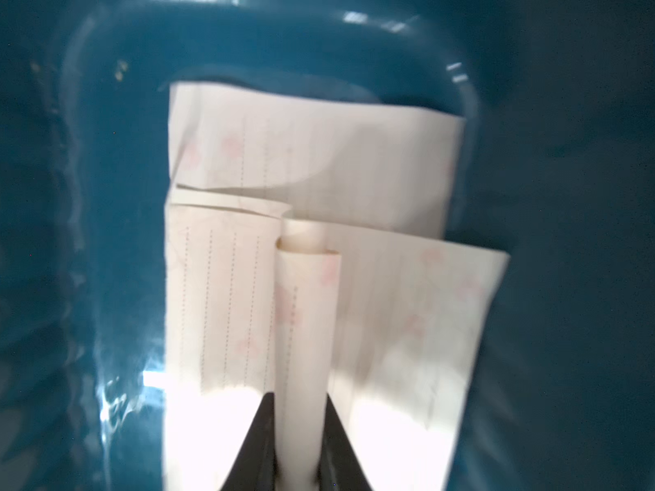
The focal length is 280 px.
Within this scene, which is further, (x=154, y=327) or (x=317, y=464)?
(x=154, y=327)

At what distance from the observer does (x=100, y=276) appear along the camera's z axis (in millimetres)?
85

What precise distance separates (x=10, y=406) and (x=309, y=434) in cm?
8.8

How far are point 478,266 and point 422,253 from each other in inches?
0.73

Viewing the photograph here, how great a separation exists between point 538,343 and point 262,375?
0.090m

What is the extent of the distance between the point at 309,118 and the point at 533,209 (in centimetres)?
7.2

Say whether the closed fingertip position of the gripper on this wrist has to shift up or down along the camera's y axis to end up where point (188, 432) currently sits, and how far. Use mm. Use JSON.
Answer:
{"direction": "down", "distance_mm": 17}

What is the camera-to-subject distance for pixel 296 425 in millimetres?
73

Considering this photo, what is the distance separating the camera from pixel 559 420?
8.3 cm

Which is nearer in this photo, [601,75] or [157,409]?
[601,75]

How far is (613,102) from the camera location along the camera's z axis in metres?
0.070

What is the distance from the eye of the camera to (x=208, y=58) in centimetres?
8.3

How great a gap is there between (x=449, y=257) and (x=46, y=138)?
0.133m

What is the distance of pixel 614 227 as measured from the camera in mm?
71

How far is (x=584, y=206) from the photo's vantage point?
0.251 ft

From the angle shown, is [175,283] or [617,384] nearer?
[617,384]

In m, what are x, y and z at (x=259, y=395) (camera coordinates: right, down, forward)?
(-0.027, 0.055, 0.104)

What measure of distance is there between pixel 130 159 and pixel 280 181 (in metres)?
0.048

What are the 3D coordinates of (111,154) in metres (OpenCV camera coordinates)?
(-0.068, -0.027, 0.080)

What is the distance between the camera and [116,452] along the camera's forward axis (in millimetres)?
99

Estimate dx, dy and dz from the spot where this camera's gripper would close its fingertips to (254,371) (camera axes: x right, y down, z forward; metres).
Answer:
(-0.018, -0.007, 0.008)

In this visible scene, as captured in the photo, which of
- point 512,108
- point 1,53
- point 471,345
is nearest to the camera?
point 1,53

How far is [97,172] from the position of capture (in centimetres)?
8.1

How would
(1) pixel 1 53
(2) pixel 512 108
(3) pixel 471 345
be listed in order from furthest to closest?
(3) pixel 471 345
(2) pixel 512 108
(1) pixel 1 53

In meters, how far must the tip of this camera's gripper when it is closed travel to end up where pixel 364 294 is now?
0.043

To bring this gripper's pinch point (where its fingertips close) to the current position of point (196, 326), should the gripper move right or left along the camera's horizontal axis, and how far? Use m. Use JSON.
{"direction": "left", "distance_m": 0.039}

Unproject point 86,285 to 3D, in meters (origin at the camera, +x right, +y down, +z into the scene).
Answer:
(-0.082, 0.013, 0.084)
